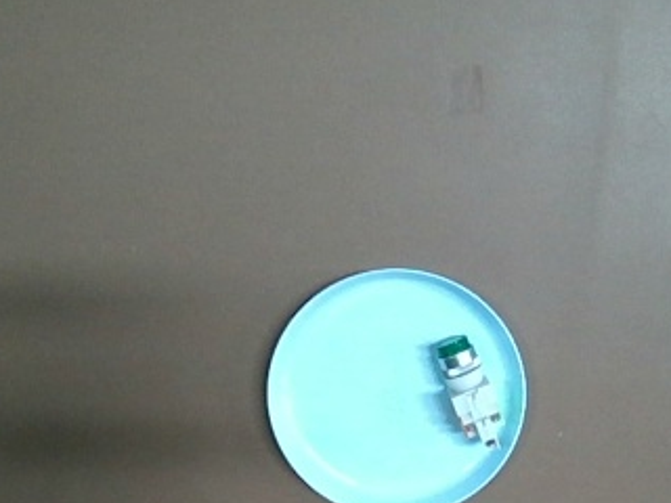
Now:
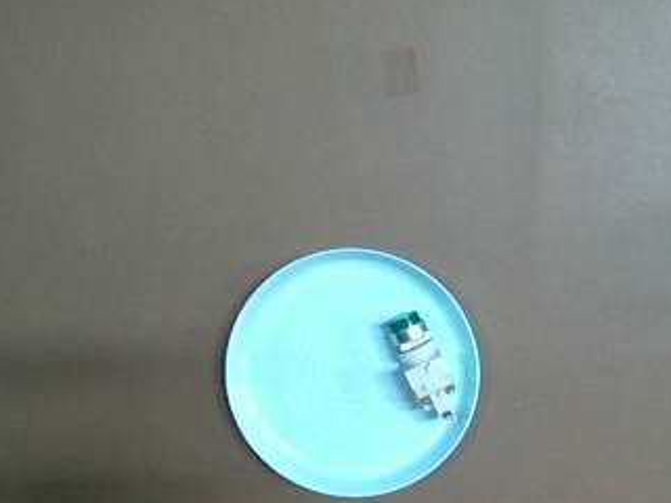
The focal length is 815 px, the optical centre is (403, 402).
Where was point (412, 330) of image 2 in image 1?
[461, 356]
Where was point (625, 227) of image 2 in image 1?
out of view
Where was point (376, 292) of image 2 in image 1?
[426, 313]
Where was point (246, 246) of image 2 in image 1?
[295, 259]
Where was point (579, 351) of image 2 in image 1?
[626, 383]
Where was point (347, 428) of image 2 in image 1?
[386, 448]
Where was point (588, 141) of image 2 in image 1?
[652, 172]
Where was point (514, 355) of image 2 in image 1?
[560, 384]
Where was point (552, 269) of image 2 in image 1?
[605, 299]
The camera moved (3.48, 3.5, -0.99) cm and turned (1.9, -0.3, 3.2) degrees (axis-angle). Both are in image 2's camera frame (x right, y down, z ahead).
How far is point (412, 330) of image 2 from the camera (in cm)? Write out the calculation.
Same point in image 1: (461, 356)
Lens distortion: small
Without the rotation = (461, 356) rotated by (-1.9, 0.3, -3.2) degrees = (463, 380)
Disparity in x = 463 - 412 = 51 px
Pixels from centre = 463 - 403 = 60 px
Depth = (focal length · move right - pixels from centre · move ahead) / disparity = (815 · 3.48 - 60 · (-0.99)) / 51 = (2836.2 - (-59.4)) / 51 = 2895.6 / 51 = 56.8 cm
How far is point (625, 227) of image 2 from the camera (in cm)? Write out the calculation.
Same point in image 1: out of view, so can't triangulate
Depth ≈ 58.2 cm
